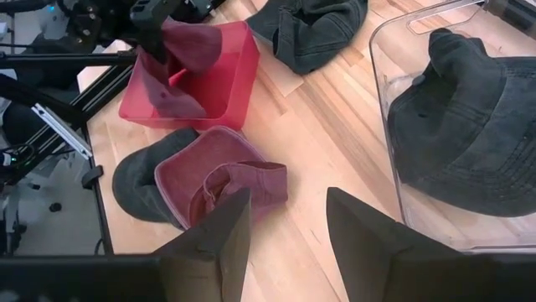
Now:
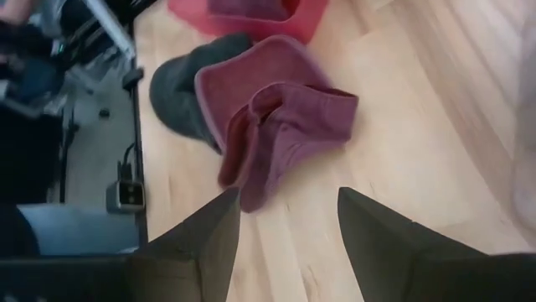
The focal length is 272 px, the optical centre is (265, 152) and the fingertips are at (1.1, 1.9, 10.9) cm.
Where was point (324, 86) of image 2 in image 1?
[260, 161]
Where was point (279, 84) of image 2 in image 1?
[224, 165]
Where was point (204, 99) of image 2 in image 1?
[164, 188]
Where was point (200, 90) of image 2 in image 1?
[160, 181]
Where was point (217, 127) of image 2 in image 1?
[179, 210]
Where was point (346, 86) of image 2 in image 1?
[276, 158]
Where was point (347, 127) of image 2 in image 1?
[283, 191]
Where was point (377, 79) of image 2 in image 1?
[298, 148]
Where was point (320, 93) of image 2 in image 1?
[256, 169]
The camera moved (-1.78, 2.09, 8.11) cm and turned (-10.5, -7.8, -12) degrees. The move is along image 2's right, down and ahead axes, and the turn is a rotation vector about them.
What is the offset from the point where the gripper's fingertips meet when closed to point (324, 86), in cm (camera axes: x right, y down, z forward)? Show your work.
Match in image 1: (260, 161)
Lens distortion: small
Without the rotation = (260, 161) rotated by (10.5, 7.8, 12) degrees = (301, 114)
Parallax in y = 114 - 86 = 28 px
Pixels from centre = 114 - 152 = -38 px
Depth = (focal length × move down - pixels from centre × move ahead) / parallax = (272 × 2.09 - (-38) × 8.11) / 28 = (568.48 - (-308.18)) / 28 = 876.66 / 28 = 31.3 cm
Right of the camera = (x - centre x) × depth / focal length = (324 - 265) × 31.3 / 272 = 6.8 cm
Down from the camera = (y - centre y) × depth / focal length = (86 - 152) × 31.3 / 272 = -7.6 cm
Offset = (right, down, depth) - fingertips = (6.8, -7.6, 31.3) - (1.1, 1.9, 10.9) = (5.7, -9.5, 20.4) cm
Is that point where the fingertips would close? no
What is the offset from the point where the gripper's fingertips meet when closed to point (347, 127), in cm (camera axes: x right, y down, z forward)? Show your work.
Match in image 1: (283, 191)
Lens distortion: small
Without the rotation = (283, 191) rotated by (10.5, 7.8, 12) degrees = (317, 148)
Parallax in x = 317 - 347 = -30 px
Pixels from centre = 317 - 265 = 52 px
Depth = (focal length × move right - pixels from centre × move ahead) / parallax = (272 × (-1.78) - 52 × 8.11) / (-30) = (-484.16 - 421.72) / (-30) = -905.88 / (-30) = 30.2 cm
Right of the camera = (x - centre x) × depth / focal length = (347 - 265) × 30.2 / 272 = 9.1 cm
Down from the camera = (y - centre y) × depth / focal length = (127 - 152) × 30.2 / 272 = -2.8 cm
Offset = (right, down, depth) - fingertips = (9.1, -2.8, 30.2) - (1.1, 1.9, 10.9) = (8.0, -4.7, 19.3) cm
Is that point where the fingertips would close? no
